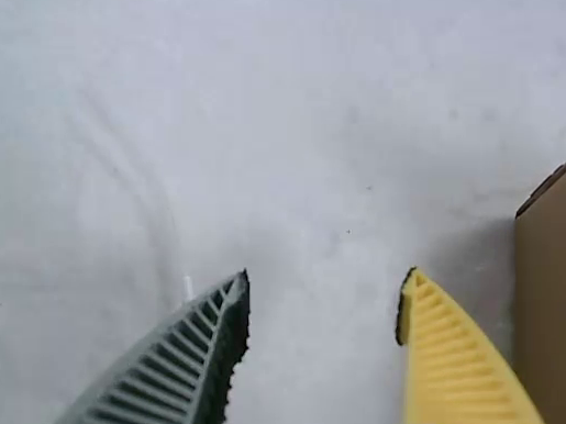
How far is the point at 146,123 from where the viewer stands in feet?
0.735

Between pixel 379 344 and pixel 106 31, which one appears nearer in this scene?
pixel 379 344

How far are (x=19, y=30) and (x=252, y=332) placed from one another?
195mm

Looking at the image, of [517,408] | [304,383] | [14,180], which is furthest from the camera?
[14,180]

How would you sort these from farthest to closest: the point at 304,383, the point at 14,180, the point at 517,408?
the point at 14,180 → the point at 304,383 → the point at 517,408

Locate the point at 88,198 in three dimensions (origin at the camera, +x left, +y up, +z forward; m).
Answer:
(0.082, 0.006, 0.209)

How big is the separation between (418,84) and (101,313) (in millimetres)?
167

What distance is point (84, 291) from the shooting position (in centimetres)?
19.3

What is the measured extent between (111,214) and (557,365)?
168mm

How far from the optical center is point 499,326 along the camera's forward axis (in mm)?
185

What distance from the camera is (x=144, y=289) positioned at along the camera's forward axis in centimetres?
19.2

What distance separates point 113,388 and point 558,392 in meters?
0.122

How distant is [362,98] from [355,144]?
0.024 metres

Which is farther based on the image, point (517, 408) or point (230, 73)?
point (230, 73)

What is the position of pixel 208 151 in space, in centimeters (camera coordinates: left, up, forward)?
(3.3, 2.7, 21.6)

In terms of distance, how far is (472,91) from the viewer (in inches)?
8.86

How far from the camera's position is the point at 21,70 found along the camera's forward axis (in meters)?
0.241

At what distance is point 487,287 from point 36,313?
0.172m

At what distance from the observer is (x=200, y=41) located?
0.243 meters

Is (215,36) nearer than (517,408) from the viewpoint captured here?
No

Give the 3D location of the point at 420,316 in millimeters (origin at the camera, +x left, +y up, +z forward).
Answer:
(-32, -24, 115)

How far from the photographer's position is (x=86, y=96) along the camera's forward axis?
232mm

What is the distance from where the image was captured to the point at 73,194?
0.691 ft
